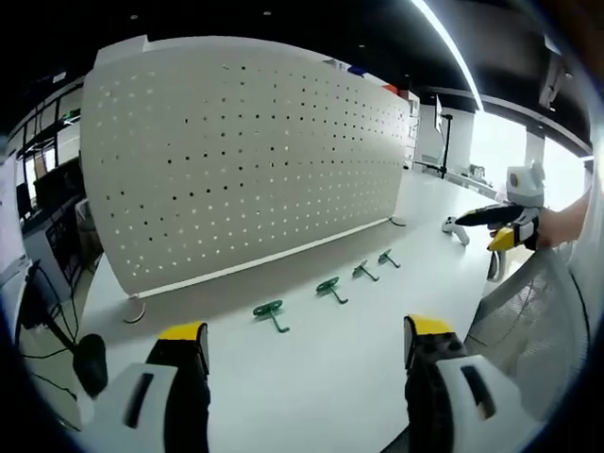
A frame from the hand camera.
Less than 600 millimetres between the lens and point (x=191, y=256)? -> Yes.
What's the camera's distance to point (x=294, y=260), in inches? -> Close to 15.1 inches.
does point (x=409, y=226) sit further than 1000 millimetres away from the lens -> No.
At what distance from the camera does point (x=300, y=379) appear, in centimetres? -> That's 17.9 centimetres.
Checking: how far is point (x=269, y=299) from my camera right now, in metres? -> Point (x=269, y=299) sits about 0.292 metres away.
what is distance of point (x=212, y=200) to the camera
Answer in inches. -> Around 10.6 inches.
